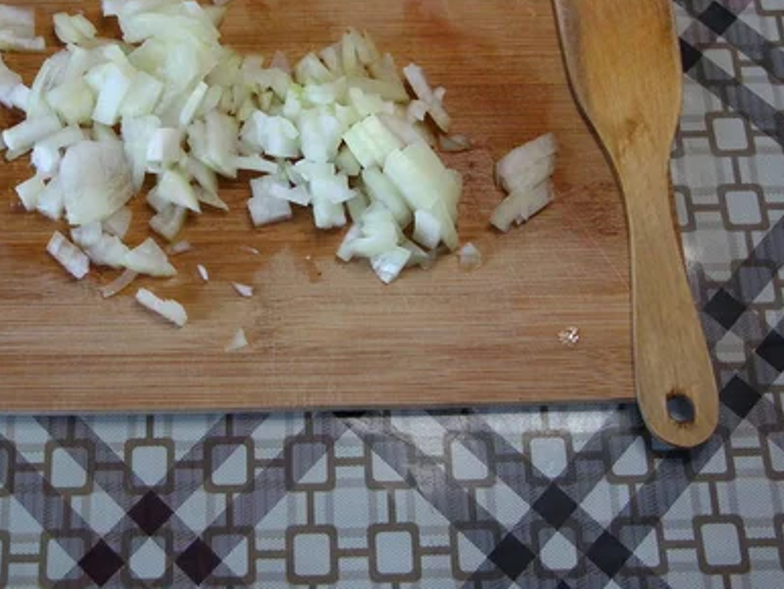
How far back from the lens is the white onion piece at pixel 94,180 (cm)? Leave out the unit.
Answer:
71.2
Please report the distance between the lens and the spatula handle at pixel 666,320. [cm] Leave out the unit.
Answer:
70.0
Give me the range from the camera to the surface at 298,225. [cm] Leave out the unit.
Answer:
71.9
